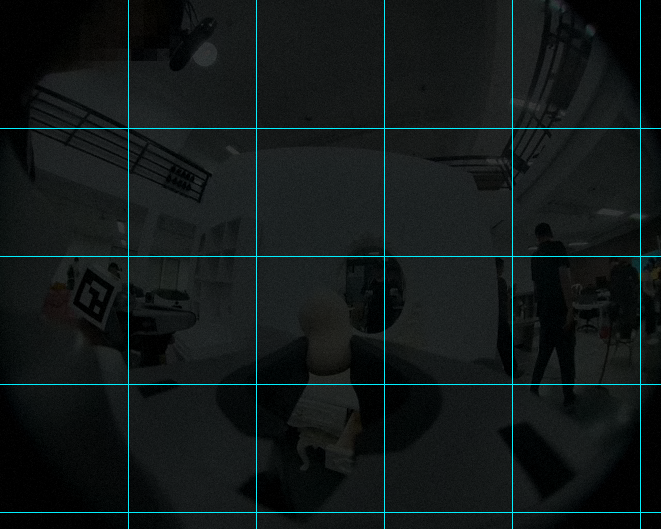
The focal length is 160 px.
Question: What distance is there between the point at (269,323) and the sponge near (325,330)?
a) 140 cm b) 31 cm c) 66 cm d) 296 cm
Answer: a

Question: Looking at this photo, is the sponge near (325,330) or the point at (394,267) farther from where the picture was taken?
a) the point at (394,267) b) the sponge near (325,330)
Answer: a

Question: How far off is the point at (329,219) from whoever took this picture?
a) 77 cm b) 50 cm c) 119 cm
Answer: c

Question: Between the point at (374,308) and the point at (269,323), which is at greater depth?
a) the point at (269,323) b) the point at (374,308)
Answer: a

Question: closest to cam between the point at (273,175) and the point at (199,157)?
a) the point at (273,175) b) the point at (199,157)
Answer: a

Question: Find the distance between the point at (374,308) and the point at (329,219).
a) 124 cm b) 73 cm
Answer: b

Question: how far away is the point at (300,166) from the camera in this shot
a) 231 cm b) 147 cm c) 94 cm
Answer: b

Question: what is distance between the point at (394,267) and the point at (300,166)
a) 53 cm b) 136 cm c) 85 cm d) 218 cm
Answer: b

